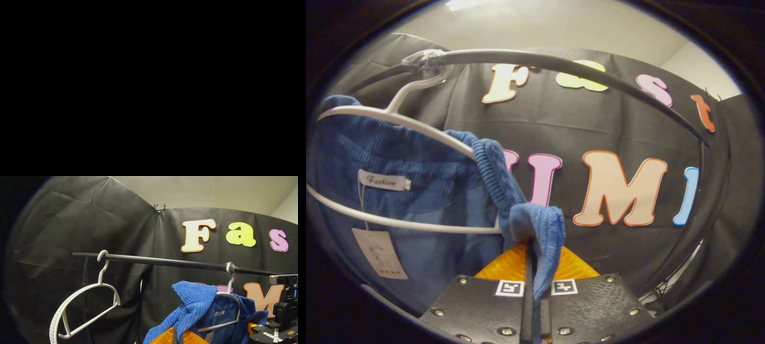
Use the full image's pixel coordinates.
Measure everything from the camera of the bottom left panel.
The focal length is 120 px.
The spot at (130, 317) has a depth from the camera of 73.4 cm.
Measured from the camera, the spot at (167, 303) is 77.0 cm away.
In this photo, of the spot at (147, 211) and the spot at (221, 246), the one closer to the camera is the spot at (221, 246).
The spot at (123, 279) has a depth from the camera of 73.9 cm.
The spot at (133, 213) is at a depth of 81.2 cm.
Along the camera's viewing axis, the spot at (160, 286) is 84.4 cm out.
